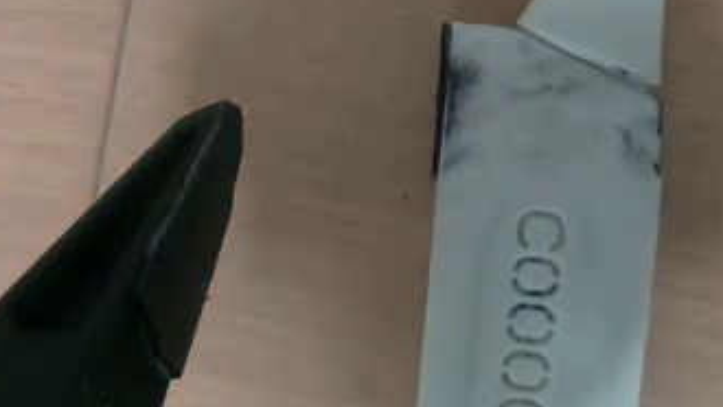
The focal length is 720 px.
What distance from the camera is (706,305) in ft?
0.546

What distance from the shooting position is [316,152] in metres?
0.179

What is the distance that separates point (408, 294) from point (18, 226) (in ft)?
0.320

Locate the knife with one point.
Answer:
[555,248]

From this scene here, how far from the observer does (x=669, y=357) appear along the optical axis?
0.551 ft

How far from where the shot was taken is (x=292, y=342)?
0.182 m

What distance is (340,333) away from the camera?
0.591 feet

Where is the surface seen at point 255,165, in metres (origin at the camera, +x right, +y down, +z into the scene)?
(-0.026, -0.010, 0.182)

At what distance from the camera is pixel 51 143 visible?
0.623 feet

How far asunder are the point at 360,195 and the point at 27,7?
9.6 cm

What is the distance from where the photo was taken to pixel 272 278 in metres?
0.182

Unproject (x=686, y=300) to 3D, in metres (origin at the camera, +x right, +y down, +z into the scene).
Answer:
(0.079, 0.024, 0.167)

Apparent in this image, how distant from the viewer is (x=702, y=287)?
0.545ft

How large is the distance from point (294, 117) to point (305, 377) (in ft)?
0.209
